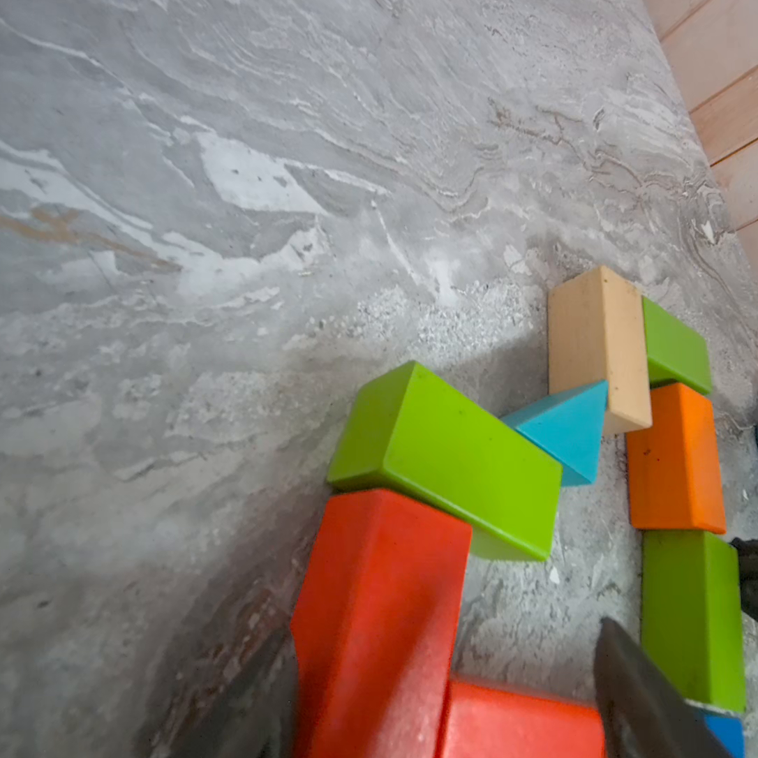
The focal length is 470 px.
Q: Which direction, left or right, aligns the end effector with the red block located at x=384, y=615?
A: left
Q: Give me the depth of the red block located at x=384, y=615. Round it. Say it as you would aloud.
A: four inches
